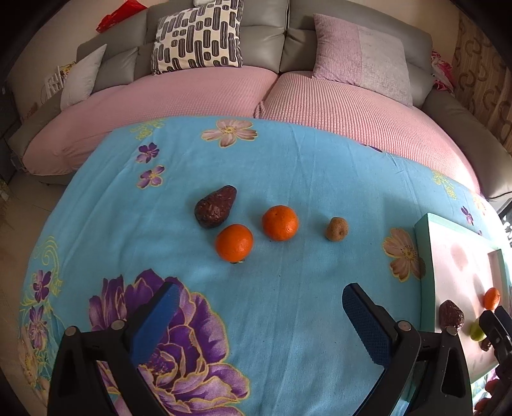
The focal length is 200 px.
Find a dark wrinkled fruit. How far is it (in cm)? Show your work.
Location: (215, 206)
Endpoints: (209, 193), (226, 219)
Span in the image = sqrt((226 - 209)^2 + (219 - 193)^2) = 31 px
True span ≈ 3.2 cm
Depth = focal length * true span / span in the image = 200 * 3.2 / 31 = 20.6 cm
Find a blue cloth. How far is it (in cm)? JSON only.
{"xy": [304, 166], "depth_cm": 25.4}
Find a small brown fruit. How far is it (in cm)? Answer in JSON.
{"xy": [337, 228], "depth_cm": 18.9}
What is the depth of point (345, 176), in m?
0.250
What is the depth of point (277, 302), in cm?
16.4
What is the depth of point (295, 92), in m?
0.423
